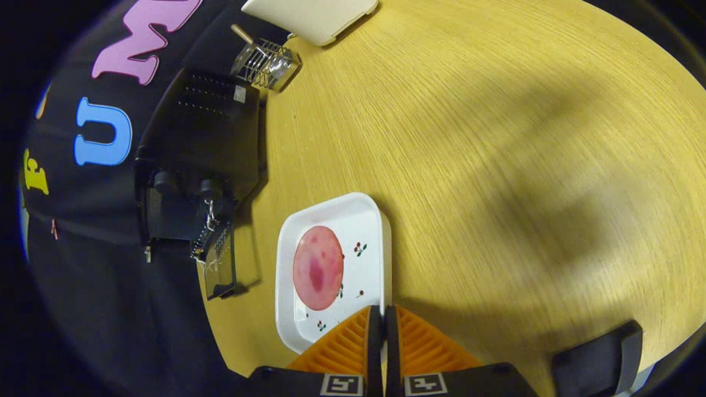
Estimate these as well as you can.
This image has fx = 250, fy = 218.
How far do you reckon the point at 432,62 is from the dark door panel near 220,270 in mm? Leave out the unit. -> 447
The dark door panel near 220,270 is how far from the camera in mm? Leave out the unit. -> 369
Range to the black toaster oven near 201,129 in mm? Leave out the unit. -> 297
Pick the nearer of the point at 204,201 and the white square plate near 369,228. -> white square plate near 369,228
